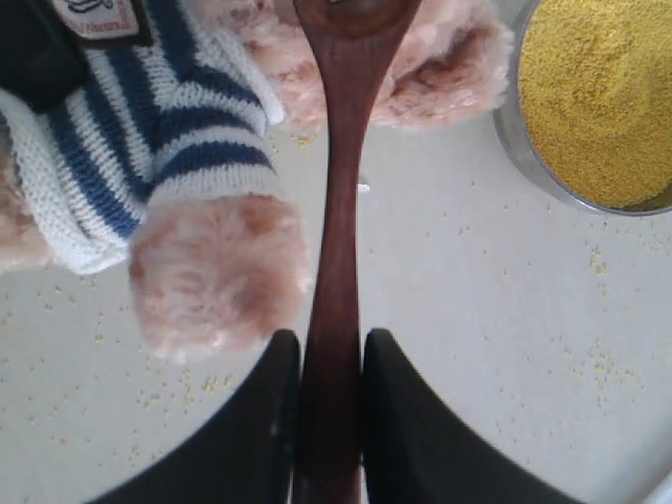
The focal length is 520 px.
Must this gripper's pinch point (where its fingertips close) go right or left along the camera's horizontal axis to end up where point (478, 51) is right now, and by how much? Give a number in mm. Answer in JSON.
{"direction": "right", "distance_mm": 55}

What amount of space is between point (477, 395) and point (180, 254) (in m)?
0.260

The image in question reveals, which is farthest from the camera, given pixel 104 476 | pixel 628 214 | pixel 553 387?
pixel 553 387

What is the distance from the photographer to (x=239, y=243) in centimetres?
13.1

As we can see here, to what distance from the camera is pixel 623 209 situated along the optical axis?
282 millimetres

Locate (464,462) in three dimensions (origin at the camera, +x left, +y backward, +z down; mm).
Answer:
(-17, -69, 31)

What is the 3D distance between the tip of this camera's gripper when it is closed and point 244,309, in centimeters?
2.6

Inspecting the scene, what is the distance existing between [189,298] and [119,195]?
0.163ft

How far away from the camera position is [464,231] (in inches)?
12.90

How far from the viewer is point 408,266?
0.322 m

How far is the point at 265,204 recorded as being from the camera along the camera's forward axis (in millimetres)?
146

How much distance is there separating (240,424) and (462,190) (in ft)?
0.892

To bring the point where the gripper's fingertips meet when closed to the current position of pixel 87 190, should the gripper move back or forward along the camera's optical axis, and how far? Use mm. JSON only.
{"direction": "forward", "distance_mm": 32}

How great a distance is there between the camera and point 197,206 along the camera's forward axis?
0.139 metres

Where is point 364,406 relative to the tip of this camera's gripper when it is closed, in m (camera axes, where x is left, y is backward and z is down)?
(-0.007, 0.019, 0.003)

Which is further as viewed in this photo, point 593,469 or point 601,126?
point 593,469

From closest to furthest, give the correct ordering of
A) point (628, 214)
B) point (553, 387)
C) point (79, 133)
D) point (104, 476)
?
point (79, 133) < point (628, 214) < point (104, 476) < point (553, 387)

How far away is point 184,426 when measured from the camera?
0.986 feet

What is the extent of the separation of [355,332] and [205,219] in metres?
0.055

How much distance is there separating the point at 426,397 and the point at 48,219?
4.74 inches

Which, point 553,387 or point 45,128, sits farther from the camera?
point 553,387

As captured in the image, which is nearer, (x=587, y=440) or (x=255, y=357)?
(x=255, y=357)

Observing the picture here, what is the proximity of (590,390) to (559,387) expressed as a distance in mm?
23

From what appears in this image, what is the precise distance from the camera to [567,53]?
28.9 cm

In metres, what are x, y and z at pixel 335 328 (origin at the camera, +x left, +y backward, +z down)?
(0.000, -0.101, 0.019)

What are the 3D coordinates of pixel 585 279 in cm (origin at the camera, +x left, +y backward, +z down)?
(-16.5, -34.3, 3.3)

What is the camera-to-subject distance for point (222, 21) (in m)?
0.154
